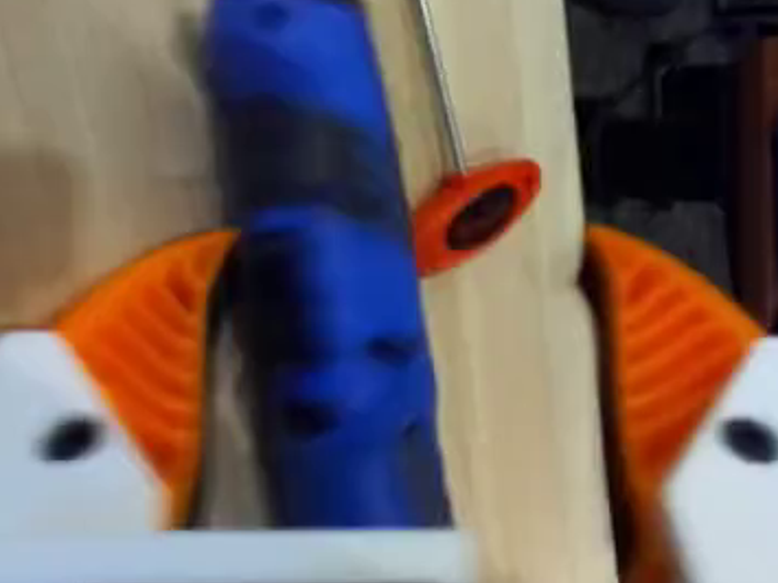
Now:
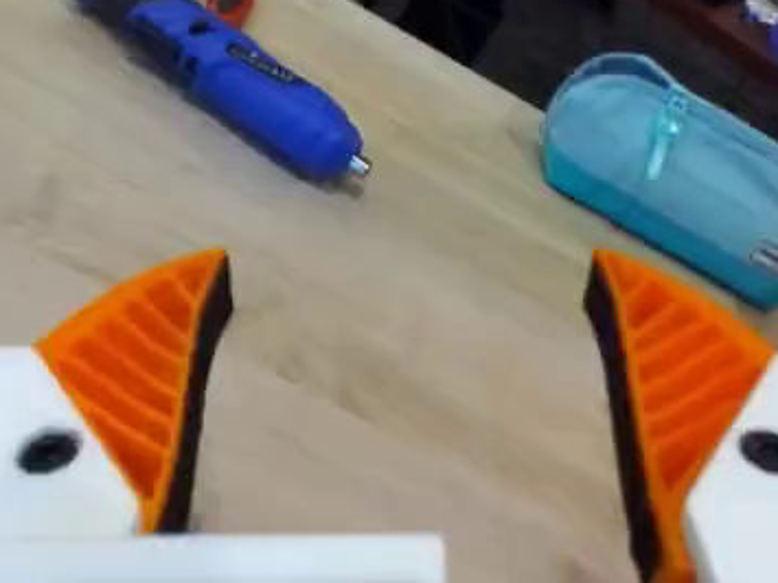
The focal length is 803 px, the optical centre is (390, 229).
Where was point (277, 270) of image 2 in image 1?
hidden
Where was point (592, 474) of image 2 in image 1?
[584, 516]
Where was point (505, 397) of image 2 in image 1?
[511, 431]
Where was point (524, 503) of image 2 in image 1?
[519, 544]
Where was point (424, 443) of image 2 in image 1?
hidden
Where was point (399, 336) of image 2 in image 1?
hidden
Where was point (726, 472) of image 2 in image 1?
on the gripper
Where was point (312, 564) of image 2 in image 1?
on the gripper
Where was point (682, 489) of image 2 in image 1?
on the gripper
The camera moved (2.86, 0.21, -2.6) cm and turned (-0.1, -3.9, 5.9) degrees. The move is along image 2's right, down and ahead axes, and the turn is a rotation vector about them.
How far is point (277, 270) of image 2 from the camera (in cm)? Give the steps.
In image 1: hidden, so can't triangulate
Estimated depth ≈ 26.2 cm
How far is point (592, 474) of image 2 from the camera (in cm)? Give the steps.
In image 1: (584, 516)
Lens distortion: small
Corrected for the turn = (584, 516) rotated by (0.1, 3.9, -5.9) degrees = (672, 496)
Disparity in x = 672 − 592 = 80 px
Pixels from centre = 672 − 390 = 282 px
Depth = (focal length × move right − pixels from centre × move ahead) / disparity = (803 × 2.86 − 282 × (-2.6)) / 80 = (2296.58 − (-733.2)) / 80 = 3029.78 / 80 = 37.9 cm
